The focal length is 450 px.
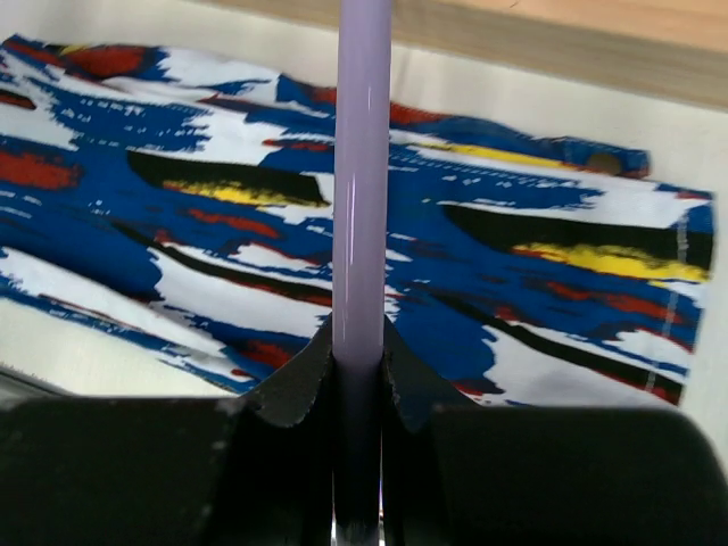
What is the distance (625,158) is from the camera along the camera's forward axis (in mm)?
232

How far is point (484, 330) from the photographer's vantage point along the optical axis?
24.3cm

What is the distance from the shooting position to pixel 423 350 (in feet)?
0.837

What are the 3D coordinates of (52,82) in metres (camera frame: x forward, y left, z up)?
(0.295, 0.210, 0.127)

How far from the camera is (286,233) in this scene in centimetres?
27.4

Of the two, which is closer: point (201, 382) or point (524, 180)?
point (524, 180)

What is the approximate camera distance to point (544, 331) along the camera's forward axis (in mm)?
230

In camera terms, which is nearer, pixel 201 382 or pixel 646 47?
pixel 646 47

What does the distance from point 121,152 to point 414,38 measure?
0.690 feet

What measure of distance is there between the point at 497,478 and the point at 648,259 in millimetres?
215

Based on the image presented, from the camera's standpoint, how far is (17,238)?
1.040 feet

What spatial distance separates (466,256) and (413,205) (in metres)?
0.040

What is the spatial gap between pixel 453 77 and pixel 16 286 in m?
0.323

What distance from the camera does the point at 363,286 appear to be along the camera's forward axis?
106mm

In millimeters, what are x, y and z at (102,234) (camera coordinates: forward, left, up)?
(308, 183, 26)

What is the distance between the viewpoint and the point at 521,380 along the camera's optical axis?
23.6 centimetres
